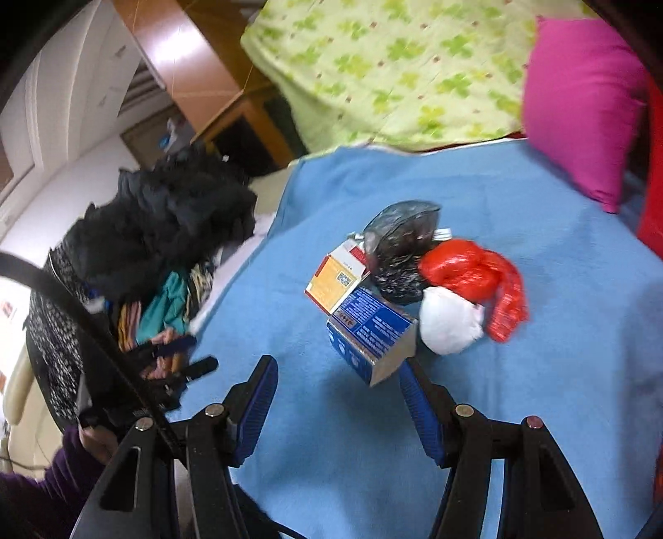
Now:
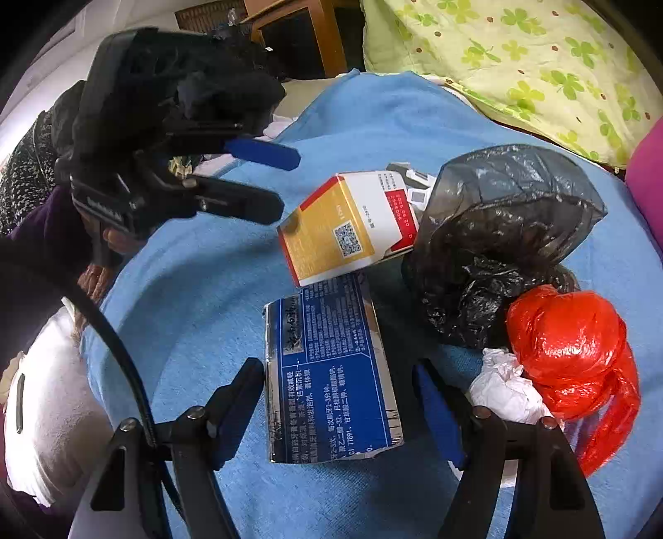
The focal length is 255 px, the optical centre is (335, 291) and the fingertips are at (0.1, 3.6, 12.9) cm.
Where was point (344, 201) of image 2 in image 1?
[335, 264]
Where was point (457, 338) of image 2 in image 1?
[407, 297]
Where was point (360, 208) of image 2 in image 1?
[343, 264]
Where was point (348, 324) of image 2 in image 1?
[368, 303]
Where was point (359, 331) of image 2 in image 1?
[374, 302]
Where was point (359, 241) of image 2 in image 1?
[349, 277]
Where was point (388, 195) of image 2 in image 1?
[351, 252]
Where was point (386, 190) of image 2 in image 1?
[349, 250]
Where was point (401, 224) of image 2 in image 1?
[362, 261]
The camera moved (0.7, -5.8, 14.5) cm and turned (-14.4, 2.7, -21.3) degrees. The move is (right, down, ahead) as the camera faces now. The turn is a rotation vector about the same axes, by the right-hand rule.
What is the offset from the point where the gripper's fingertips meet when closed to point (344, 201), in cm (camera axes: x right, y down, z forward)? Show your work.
Match in image 1: (335, 264)
Lens distortion: small
Without the rotation = (335, 264) rotated by (14.4, -2.7, 21.3) degrees = (346, 197)
Parallax in y = 197 − 201 = -4 px, too small to triangulate
Estimated depth ≈ 11.1 cm
Right of the camera ≈ 0.4 cm
Down from the camera ≈ -4.1 cm
From the fingertips = (right, down, depth) − fingertips = (0.4, -4.1, 11.1) − (0.1, 3.6, 12.9) = (0.3, -7.7, -1.8) cm
Between the fingers? no
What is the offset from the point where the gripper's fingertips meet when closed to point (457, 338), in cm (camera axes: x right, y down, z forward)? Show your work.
Match in image 1: (407, 297)
Lens distortion: small
Without the rotation = (407, 297) rotated by (14.4, -2.7, 21.3) degrees = (400, 258)
Parallax in y = 258 − 338 = -80 px
Pixels from centre = 258 − 291 = -33 px
Depth = (focal length × move down − pixels from centre × move ahead) / parallax = (255 × (-5.8) − (-33) × 14.5) / (-80) = (-1479 − (-478.5)) / (-80) = -1000.5 / (-80) = 12.5 cm
Right of the camera ≈ 6.6 cm
Down from the camera ≈ 2.5 cm
From the fingertips = (right, down, depth) − fingertips = (6.6, 2.5, 12.5) − (0.1, 3.6, 12.9) = (6.5, -1.1, -0.4) cm
Between the fingers? no
